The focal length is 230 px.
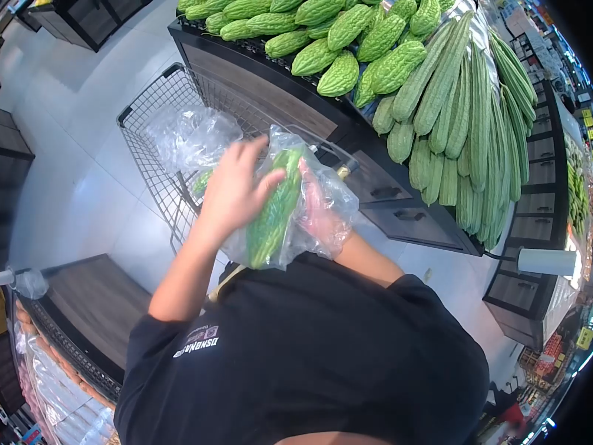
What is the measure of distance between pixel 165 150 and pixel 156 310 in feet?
2.616

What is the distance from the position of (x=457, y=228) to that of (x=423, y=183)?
1.170 feet

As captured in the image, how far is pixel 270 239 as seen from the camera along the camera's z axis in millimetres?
362

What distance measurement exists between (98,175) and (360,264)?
173.2cm

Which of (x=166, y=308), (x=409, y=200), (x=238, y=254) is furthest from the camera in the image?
(x=409, y=200)

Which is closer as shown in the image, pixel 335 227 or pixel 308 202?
pixel 308 202

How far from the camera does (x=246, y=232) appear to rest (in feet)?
1.190

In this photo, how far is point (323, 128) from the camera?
78.2 centimetres

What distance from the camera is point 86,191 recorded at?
1.173 m

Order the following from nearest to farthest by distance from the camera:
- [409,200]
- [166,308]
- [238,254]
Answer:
[166,308], [238,254], [409,200]

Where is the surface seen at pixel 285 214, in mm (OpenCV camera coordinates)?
(-18, -13, 360)

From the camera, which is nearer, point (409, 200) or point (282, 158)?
point (282, 158)

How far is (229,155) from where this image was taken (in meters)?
0.298

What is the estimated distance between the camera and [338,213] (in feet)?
1.198

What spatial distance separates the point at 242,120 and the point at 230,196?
638 millimetres

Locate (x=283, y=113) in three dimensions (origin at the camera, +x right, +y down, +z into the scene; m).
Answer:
(-0.045, -0.435, 0.836)

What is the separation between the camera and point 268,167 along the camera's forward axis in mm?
371

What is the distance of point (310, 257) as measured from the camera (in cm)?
42.5

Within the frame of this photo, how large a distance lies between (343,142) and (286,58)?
1.209 feet

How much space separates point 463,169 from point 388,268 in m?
0.431

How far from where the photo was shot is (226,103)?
2.397 feet

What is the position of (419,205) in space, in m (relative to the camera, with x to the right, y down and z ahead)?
(0.504, -0.068, 0.827)
